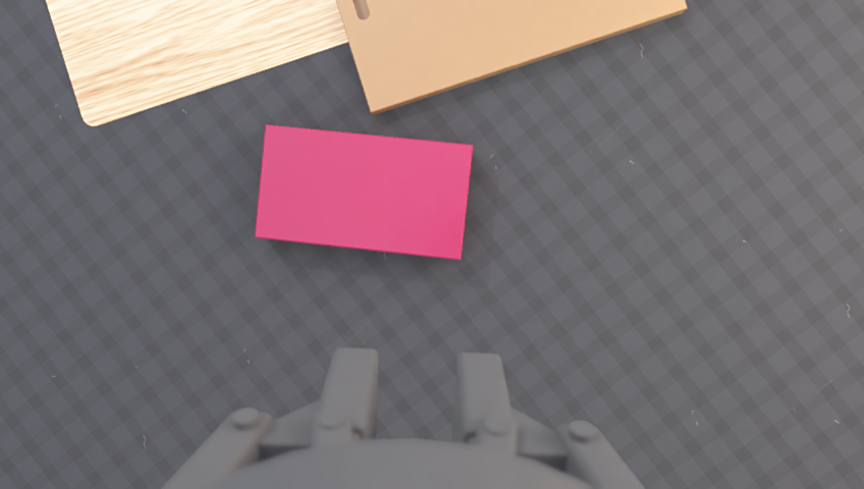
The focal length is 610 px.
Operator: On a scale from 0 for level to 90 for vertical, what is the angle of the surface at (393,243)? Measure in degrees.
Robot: 0 degrees
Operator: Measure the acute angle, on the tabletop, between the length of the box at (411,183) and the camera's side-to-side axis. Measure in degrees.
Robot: 6 degrees
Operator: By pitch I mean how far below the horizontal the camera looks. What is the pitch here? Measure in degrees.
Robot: 86 degrees
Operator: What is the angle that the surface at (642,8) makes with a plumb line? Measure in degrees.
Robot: 90 degrees
